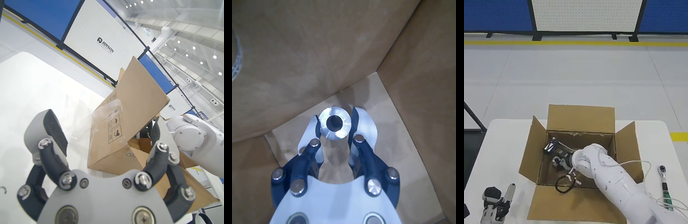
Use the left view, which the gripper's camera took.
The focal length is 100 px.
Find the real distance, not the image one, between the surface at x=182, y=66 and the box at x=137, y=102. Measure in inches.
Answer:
355.7
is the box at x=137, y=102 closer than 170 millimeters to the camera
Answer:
no
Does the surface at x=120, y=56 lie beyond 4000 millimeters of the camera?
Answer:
no
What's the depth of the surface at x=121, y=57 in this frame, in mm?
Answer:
2214
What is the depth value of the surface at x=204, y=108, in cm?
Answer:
623.0
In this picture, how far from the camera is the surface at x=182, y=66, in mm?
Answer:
7149
